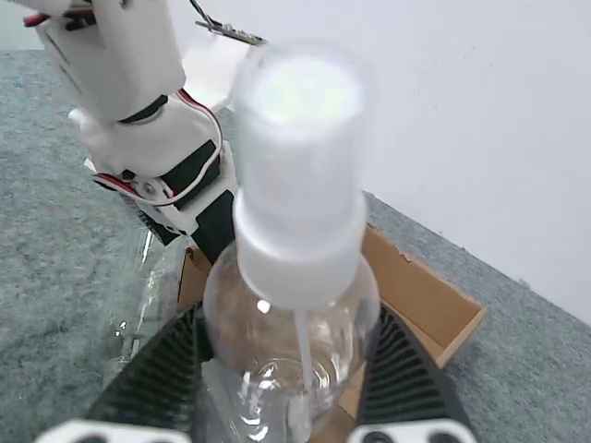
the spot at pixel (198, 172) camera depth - 8.0 in
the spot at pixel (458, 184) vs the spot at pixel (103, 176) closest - the spot at pixel (103, 176)
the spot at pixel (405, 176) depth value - 19.8 in
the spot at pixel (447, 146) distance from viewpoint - 18.2 in
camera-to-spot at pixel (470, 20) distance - 15.8 in
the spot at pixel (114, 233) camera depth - 13.5 in
